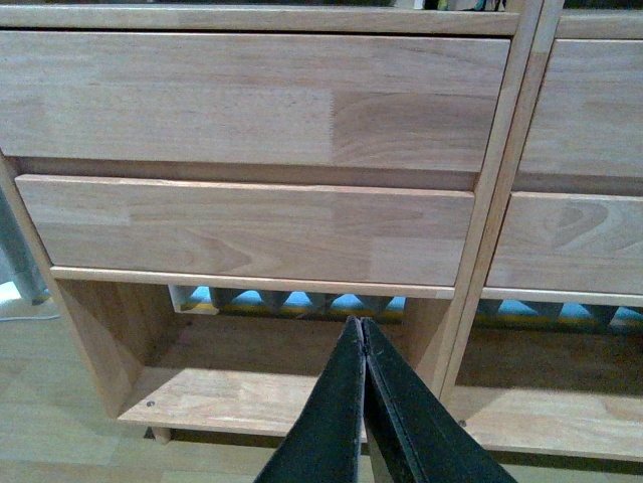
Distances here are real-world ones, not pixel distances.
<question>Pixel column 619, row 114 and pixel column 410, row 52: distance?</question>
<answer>21.1 centimeters.</answer>
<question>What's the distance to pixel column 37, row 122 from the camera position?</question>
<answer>42.5 centimeters.</answer>
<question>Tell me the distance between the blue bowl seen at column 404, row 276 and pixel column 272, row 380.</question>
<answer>Not in this picture.</answer>
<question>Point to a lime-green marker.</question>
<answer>Lime-green marker not found.</answer>
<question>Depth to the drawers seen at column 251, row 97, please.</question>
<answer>39.2 centimeters.</answer>
